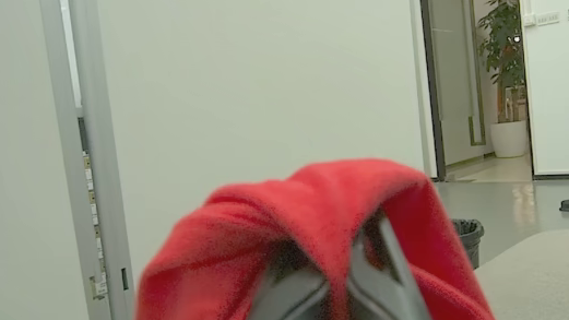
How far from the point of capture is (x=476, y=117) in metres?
4.49

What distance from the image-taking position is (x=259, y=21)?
107.6cm

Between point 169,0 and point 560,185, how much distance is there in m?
3.50

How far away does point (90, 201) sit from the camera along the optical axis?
818 millimetres

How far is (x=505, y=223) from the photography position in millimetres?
2884

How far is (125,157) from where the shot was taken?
0.87m

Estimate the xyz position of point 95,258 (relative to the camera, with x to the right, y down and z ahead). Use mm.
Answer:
(-283, 150, 823)

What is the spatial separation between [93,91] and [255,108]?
32.8cm

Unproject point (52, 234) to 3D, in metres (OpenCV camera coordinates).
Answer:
(-0.326, 0.106, 0.776)

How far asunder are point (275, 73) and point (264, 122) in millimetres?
106

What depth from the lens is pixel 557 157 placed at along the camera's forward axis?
3.79 m

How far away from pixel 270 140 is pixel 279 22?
0.808 ft

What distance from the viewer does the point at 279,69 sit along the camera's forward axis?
1112 mm

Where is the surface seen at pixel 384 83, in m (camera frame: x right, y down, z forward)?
(0.264, -0.197, 1.375)

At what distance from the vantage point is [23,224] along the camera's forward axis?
74.6 cm

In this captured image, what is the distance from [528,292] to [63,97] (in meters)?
0.78

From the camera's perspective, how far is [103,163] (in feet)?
2.74

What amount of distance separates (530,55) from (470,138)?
90.3cm
